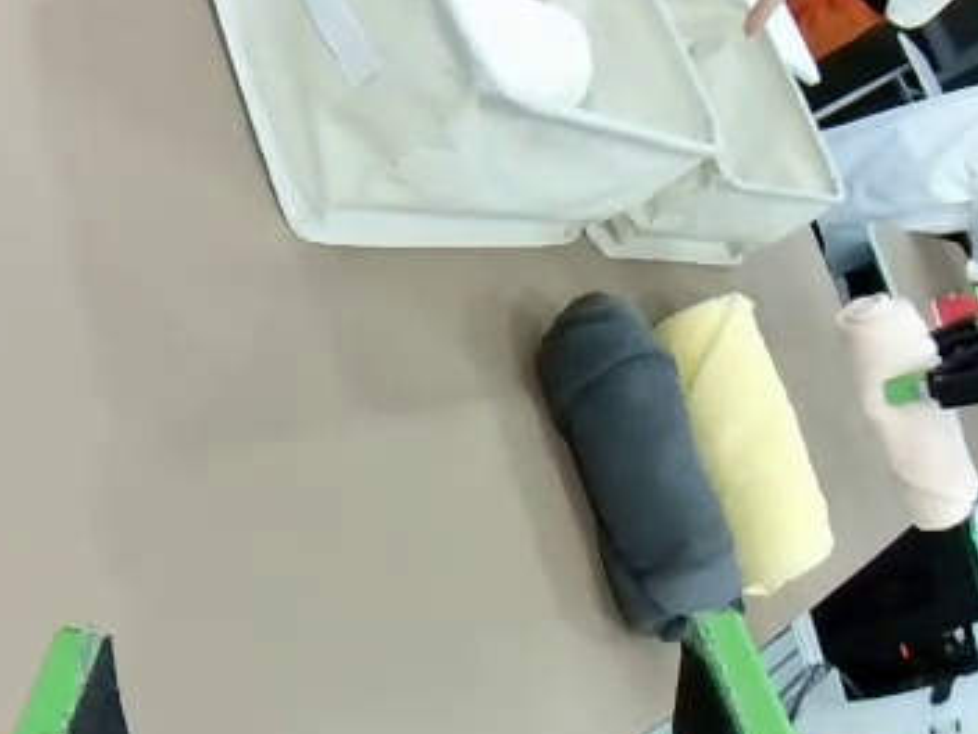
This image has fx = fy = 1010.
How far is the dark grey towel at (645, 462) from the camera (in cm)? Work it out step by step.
Real size: about 7.0 cm
Edges: (584, 484), (694, 445)
Apparent size = sqrt((694 - 584)^2 + (484 - 445)^2) = 117 px
Depth = focal length * real size / apparent size = 1010 * 7.0 / 117 = 60.4 cm
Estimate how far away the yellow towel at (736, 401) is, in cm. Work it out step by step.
Real size: about 21.0 cm
Edges: (703, 303), (796, 577)
Apparent size = sqrt((796 - 703)^2 + (577 - 303)^2) = 289 px
Depth = focal length * real size / apparent size = 1010 * 21.0 / 289 = 73.4 cm
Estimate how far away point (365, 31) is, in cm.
46.3
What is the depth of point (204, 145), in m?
0.486
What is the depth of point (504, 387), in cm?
58.8
